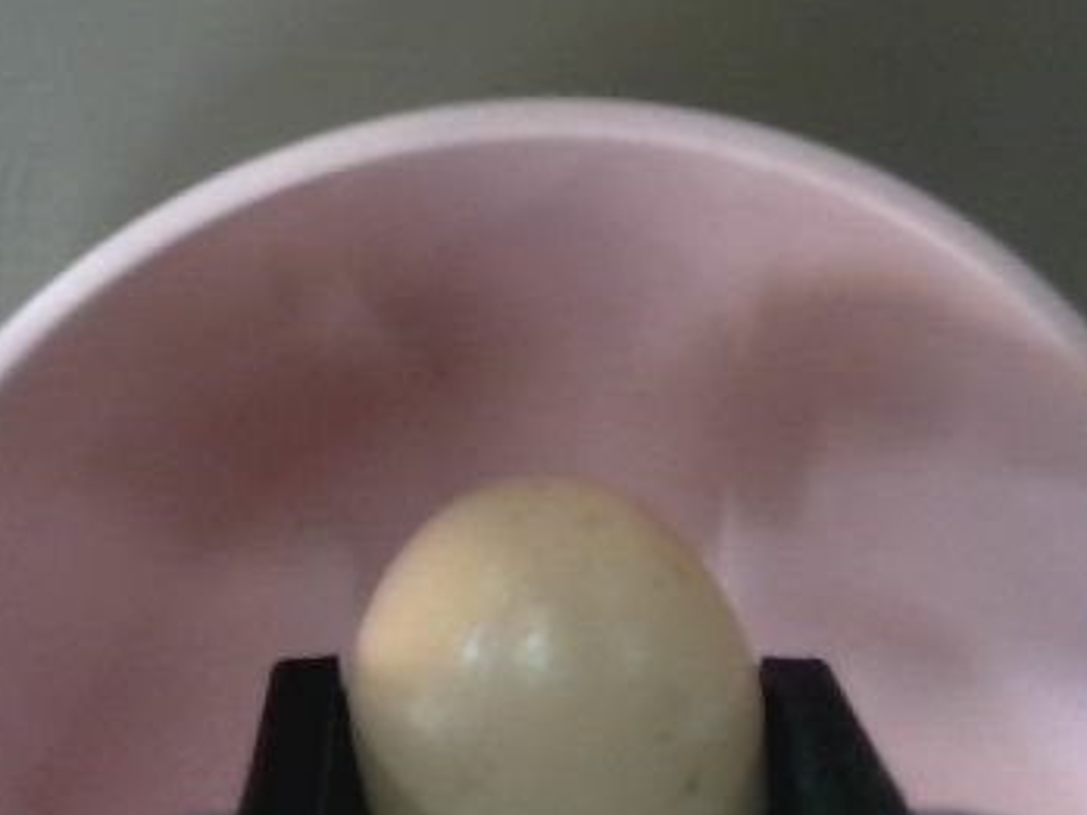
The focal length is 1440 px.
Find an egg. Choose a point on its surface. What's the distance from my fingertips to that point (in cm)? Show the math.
Where the fingertips would meet: pixel (548, 745), depth ~ 16.0 cm
Egg: pixel (548, 682), depth ~ 13.1 cm
Forward = object depth - fingertip depth = 13.1 - 16.0 = -2.9 cm
Right of the fingertips ~ -0.2 cm
Down from the fingertips ~ -1.6 cm
Straight-line distance = sqrt(forward**2 + right**2 + down**2) = sqrt((-2.9)**2 + (-0.2)**2 + (-1.6)**2) = 3.3 cm
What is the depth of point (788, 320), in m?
0.16
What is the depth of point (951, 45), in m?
0.18
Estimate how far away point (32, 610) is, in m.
0.15
